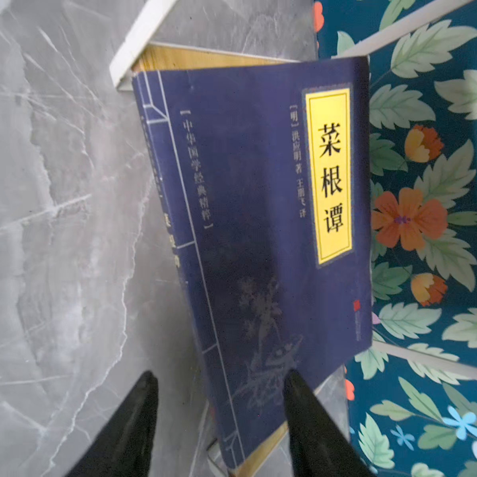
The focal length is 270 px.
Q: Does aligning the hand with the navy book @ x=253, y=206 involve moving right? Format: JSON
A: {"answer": true}
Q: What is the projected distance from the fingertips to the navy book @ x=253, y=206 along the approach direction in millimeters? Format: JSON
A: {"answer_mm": 66}
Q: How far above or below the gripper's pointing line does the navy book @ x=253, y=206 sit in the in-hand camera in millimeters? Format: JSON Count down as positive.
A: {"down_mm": -35}
